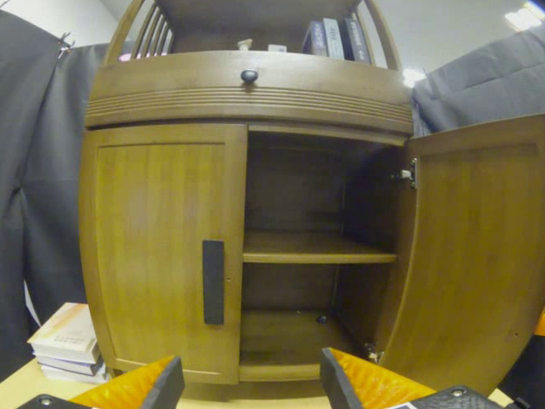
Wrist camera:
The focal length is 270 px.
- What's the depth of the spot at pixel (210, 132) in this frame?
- 40.2 centimetres
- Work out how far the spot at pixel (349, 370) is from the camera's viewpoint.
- 11.1 centimetres
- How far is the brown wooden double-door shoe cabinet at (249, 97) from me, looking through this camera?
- 40.4 centimetres
